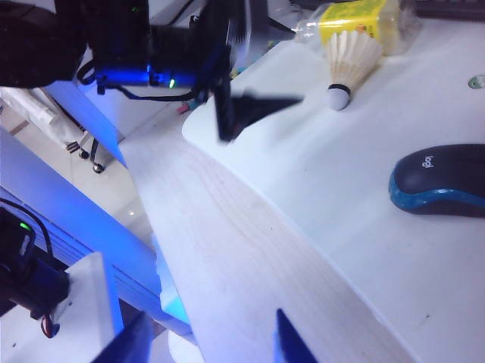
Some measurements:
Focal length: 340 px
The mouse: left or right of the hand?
right

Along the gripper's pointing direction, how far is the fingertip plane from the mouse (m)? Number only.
0.157

